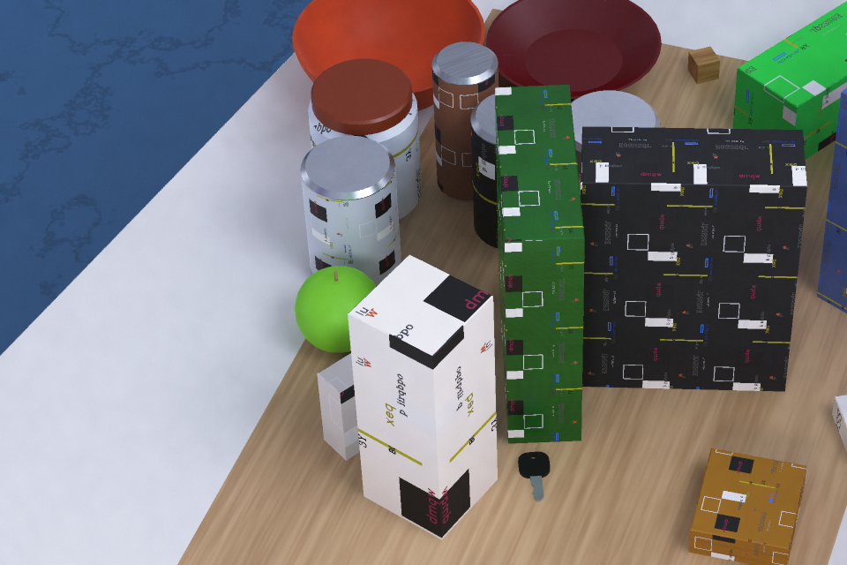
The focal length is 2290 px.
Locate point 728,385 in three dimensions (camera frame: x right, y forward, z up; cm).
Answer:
(23.2, 174.3, -7.8)

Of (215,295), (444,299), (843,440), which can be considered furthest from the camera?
(215,295)

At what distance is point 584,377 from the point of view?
1747 millimetres

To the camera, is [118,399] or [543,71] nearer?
[118,399]

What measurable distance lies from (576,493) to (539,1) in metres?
0.556

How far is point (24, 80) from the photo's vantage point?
10.687 feet

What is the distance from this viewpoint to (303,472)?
170.6 centimetres

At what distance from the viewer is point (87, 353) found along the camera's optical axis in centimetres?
180.1

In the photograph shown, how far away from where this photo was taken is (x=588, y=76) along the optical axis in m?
2.010

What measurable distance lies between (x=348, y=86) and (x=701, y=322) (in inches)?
13.98

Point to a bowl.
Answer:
(385, 35)

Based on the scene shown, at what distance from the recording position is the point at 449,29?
2028 millimetres

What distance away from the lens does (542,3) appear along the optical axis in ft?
6.759

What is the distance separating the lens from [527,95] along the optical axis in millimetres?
1674

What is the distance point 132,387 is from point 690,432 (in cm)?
43.0

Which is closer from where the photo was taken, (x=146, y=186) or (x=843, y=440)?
(x=843, y=440)

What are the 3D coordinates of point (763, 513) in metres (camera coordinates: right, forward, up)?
(0.242, 1.628, -0.164)

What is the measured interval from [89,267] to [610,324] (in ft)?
1.465
